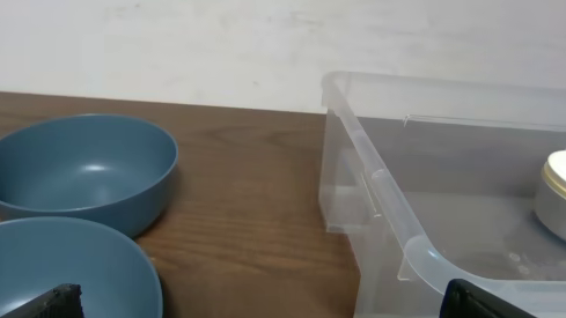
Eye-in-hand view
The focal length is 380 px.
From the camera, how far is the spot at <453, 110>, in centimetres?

40.4 centimetres

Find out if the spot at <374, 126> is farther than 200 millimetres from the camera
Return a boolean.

true

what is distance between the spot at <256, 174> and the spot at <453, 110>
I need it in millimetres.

226 millimetres

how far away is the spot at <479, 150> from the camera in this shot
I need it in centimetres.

43.0 centimetres

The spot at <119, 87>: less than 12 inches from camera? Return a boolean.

false

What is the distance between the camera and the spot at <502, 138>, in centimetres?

42.6 centimetres

